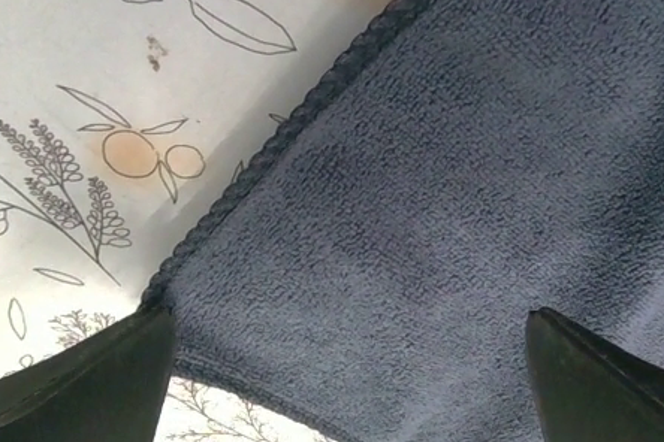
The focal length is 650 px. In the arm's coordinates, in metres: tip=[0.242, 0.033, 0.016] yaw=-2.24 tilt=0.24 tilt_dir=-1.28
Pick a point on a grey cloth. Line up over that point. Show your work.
Grey cloth: at (654, 141)
Going straight down, the gripper lands at: (343, 287)
Gap right in the picture ~ 0.069 m
Gap up in the picture ~ 0.037 m
Picture right, in the arm's axes = (cos(yaw), sin(yaw)) = (cos(-2.24), sin(-2.24)) = (-0.620, -0.784)
Picture up, in the arm's axes = (-sin(yaw), cos(yaw)) = (0.784, -0.620)
Move = gap right * picture right + gap up * picture up = 0.069 * (-0.620, -0.784) + 0.037 * (0.784, -0.620) = (-0.014, -0.077) m
Goal = tip + move = (0.242, 0.033) + (-0.014, -0.077) = (0.228, -0.044) m
Distance to move = sqrt((-0.014)**2 + (-0.077)**2) = 0.078 m
Lined up before moving (within 0.02 m)? 0.078 >= 0.02, so no
